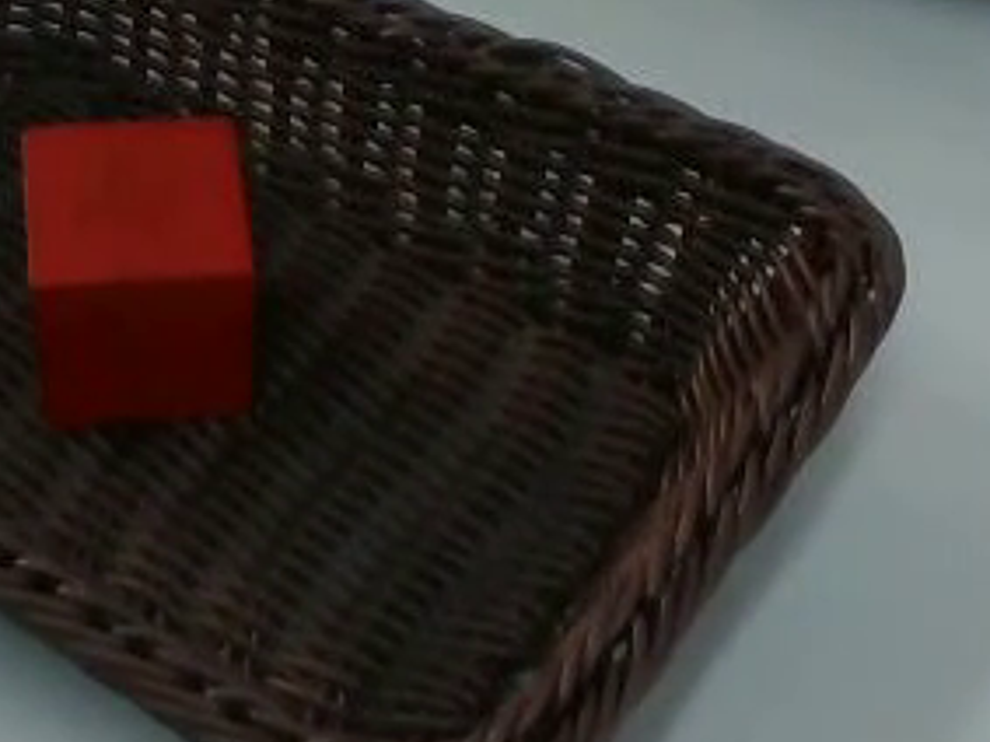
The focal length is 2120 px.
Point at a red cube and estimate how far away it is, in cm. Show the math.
Location: (138, 215)
Opposite edges: (129, 123), (154, 419)
Apparent size = sqrt((154 - 129)^2 + (419 - 123)^2) = 297 px
Actual size ≈ 6.8 cm
Depth = focal length * actual size / apparent size = 2120 * 6.8 / 297 = 48.5 cm
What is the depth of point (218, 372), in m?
0.482
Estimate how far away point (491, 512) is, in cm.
47.4
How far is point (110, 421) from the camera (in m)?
0.494
